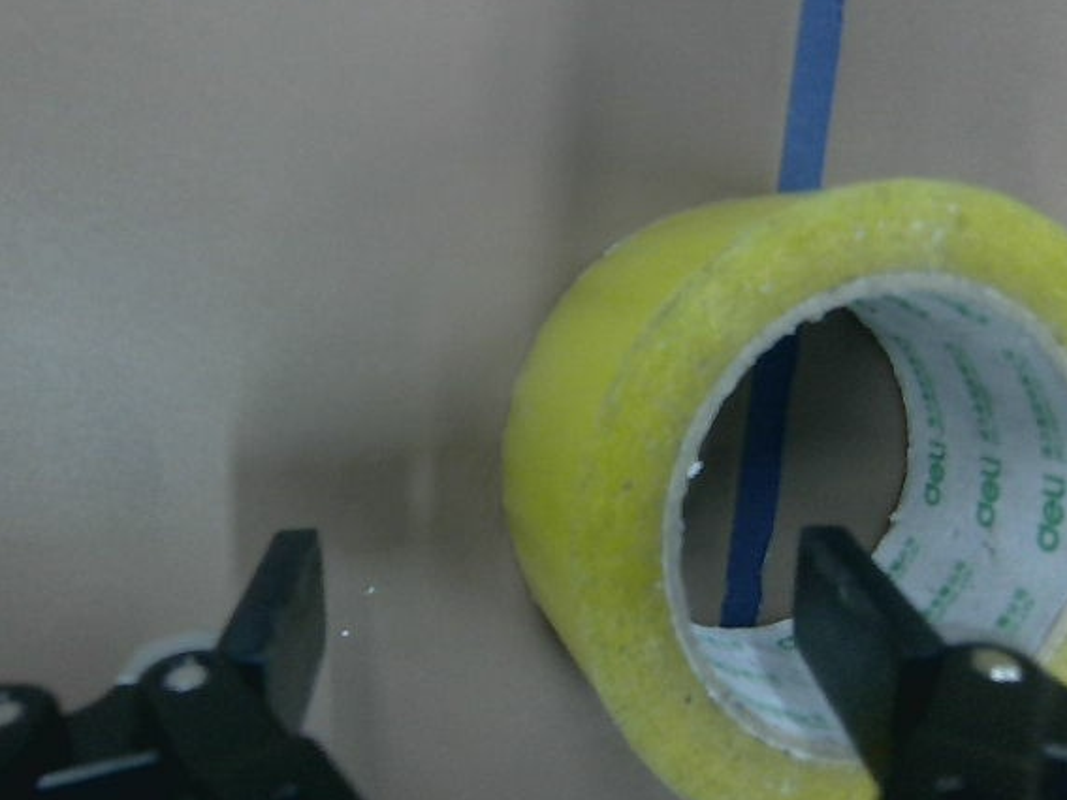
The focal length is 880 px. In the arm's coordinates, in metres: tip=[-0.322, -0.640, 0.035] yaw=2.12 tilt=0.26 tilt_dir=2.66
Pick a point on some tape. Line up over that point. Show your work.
Tape: pixel (962, 281)
Where the gripper would land: (558, 562)
Error right in the image ≈ 0.059 m
Error up in the image ≈ 0.049 m
Image right, in the arm's axes = (cos(yaw), sin(yaw)) = (cos(2.12), sin(2.12)) = (-0.522, 0.853)
Image up, in the arm's axes = (-sin(yaw), cos(yaw)) = (-0.853, -0.522)
Move = error right × image right + error up × image up = 0.059 × (-0.522, 0.853) + 0.049 × (-0.853, -0.522) = (-0.073, 0.025) m
Target = tip + move = (-0.322, -0.640) + (-0.073, 0.025) = (-0.395, -0.615) m
Length of the move = √((-0.073)² + 0.025²) = 0.077 m
Lined up before the move (within 0.02 m)? 0.077 ≥ 0.02, so no
